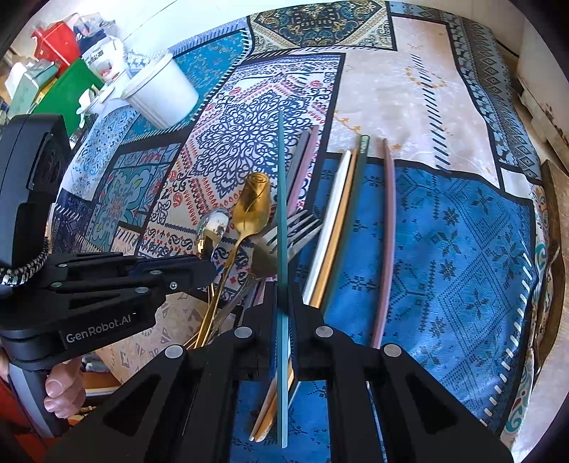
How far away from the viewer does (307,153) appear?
17.3cm

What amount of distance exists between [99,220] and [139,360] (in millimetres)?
233

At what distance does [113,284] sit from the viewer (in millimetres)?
84

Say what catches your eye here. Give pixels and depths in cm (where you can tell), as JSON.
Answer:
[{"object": "fork", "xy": [295, 232], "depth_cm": 14.9}, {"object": "teal chopstick", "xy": [282, 199]}, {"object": "small silver spoon", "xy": [212, 224], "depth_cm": 17.7}, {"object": "gold spoon", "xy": [251, 205], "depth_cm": 15.3}]

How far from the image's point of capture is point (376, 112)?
16.7 centimetres

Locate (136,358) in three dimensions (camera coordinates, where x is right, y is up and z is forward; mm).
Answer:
(-145, -125, 164)

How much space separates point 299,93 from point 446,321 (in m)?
0.249

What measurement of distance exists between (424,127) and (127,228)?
33.6 cm

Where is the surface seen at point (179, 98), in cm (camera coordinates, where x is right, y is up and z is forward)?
(-13.6, 18.8, 23.5)

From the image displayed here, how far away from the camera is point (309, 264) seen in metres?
0.144

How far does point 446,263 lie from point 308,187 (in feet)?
0.376

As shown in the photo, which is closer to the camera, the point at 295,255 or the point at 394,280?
the point at 394,280

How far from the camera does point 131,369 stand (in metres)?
0.162

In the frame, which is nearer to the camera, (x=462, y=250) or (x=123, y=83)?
(x=462, y=250)

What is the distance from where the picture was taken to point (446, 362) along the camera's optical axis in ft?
0.301

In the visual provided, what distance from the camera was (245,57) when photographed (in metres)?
0.282

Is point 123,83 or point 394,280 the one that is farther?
point 123,83

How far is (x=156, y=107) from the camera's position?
22.4 cm
